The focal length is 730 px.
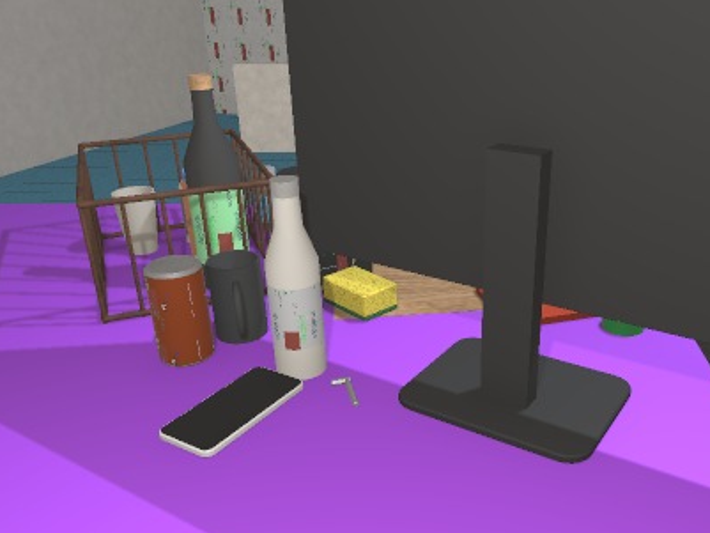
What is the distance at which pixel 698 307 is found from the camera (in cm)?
62.7

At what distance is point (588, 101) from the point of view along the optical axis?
2.061ft

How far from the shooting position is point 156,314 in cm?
86.7

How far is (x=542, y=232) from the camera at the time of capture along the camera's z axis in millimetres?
684

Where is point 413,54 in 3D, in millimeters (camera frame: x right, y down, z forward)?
(58, -208, 720)

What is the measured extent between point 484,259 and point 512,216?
0.188ft

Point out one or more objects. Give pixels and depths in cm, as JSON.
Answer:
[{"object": "phone", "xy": [231, 411], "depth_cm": 78.2}, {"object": "bottle", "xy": [211, 170], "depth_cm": 102.4}, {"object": "monitor", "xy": [606, 123], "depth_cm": 62.5}, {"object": "cup", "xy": [138, 220], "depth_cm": 121.4}]

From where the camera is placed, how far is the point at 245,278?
0.91 metres

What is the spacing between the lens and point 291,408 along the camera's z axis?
796 millimetres

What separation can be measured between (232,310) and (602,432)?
46.6cm

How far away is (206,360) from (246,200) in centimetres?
42.9

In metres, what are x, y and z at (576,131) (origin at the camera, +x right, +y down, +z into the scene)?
(0.199, -0.121, 0.644)

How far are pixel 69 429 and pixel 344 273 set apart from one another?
40.7 centimetres

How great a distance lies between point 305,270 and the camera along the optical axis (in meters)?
0.80

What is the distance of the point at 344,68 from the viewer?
0.78 metres
